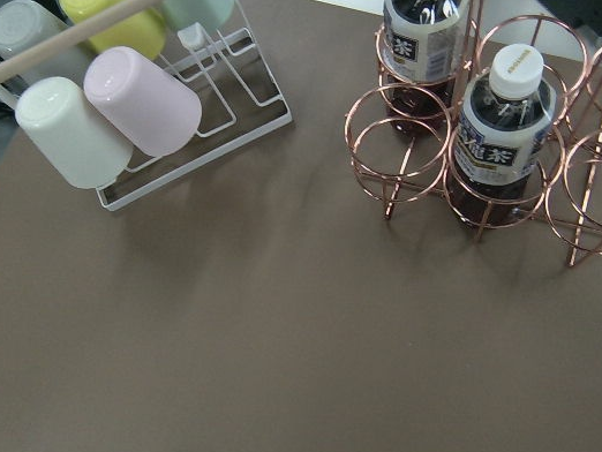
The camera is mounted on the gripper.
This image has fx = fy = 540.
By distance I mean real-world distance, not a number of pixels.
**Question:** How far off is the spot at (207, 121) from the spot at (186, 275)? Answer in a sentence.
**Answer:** The distance is about 183 mm.

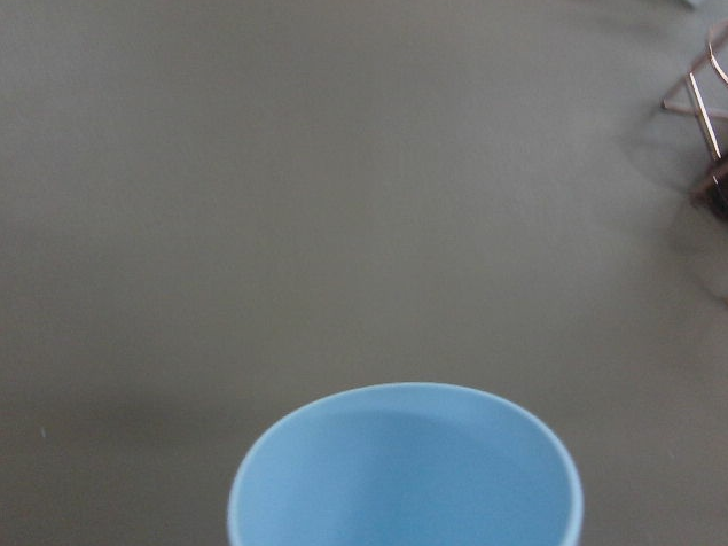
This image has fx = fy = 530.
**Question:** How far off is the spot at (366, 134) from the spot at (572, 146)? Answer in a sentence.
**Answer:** The distance is about 158 mm.

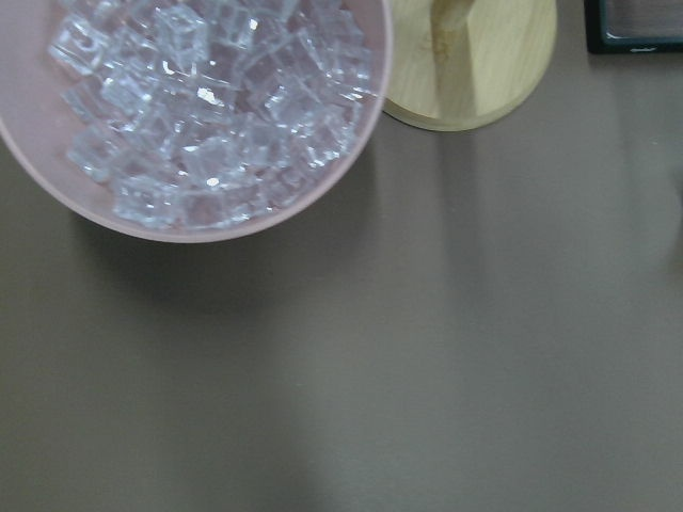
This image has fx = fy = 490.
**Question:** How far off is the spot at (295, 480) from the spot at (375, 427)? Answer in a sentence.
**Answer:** The distance is about 65 mm.

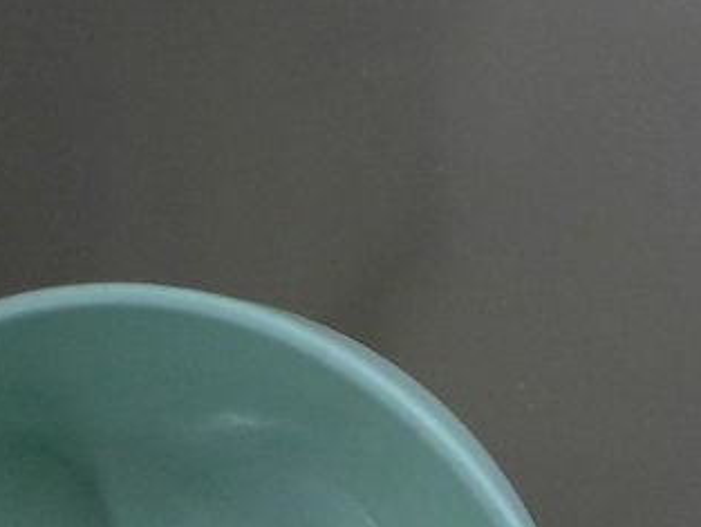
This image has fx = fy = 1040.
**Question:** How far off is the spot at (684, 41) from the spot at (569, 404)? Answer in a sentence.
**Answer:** The distance is about 91 mm.

